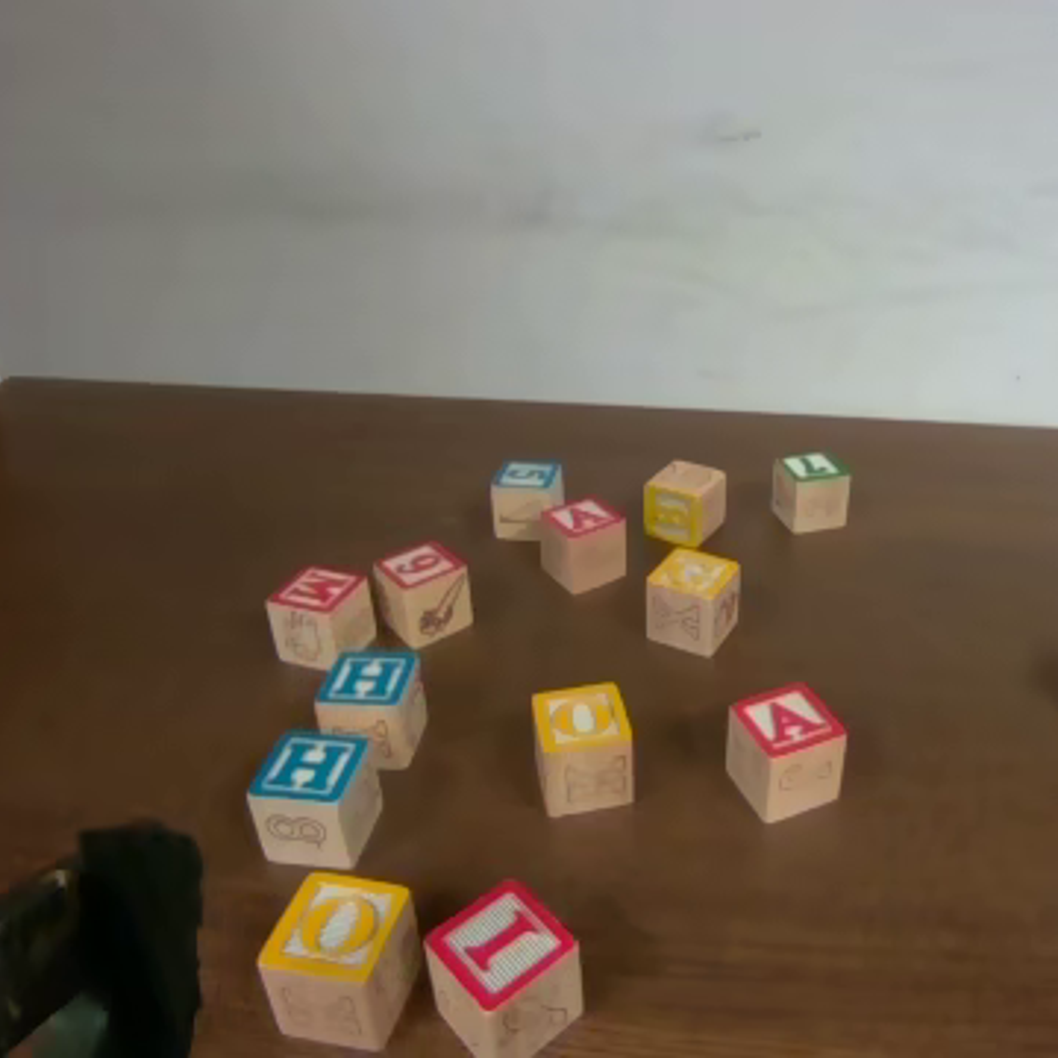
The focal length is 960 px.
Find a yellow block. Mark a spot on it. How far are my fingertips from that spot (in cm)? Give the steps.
Where the fingertips would meet: at (657, 868), depth ~ 9.5 cm
Yellow block: at (330, 936), depth ~ 24.8 cm
Ahead = object depth - fingertip depth = 24.8 - 9.5 = 15.3 cm
Right of the fingertips ~ -8.7 cm
Down from the fingertips ~ 7.2 cm
Distance = sqrt(ahead**2 + right**2 + down**2) = sqrt(15.3**2 + (-8.7)**2 + 7.2**2) = 19.0 cm
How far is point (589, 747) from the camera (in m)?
0.313
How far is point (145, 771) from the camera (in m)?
0.343
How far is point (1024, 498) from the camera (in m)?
0.528
